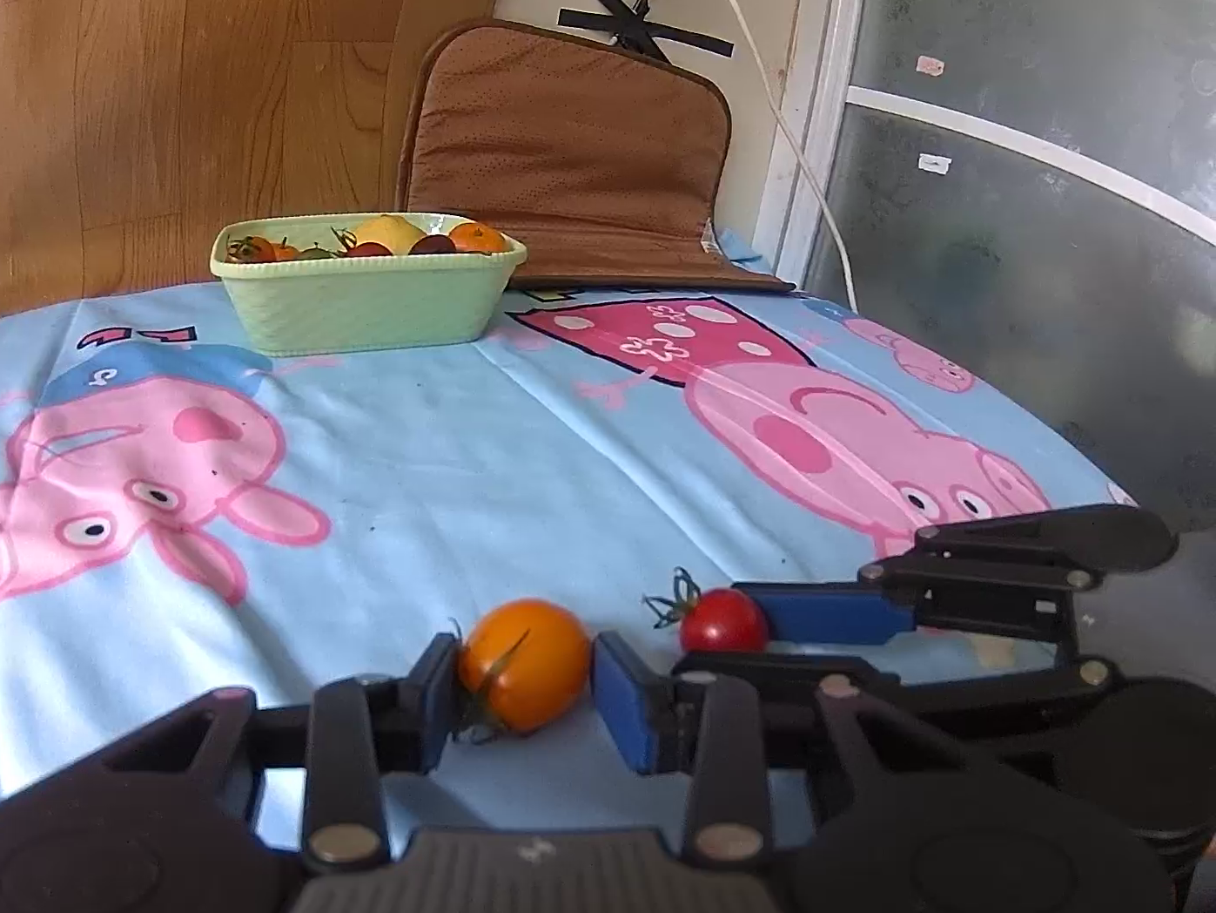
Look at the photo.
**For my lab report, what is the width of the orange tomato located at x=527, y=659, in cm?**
Roughly 3.1 cm.

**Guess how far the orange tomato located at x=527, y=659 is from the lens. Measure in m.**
Roughly 0.146 m.

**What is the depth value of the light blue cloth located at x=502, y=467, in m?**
Roughly 0.246 m.

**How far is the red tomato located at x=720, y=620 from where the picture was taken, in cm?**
Roughly 16.7 cm.

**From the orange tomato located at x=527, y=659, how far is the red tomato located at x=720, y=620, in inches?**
Roughly 2.2 in.

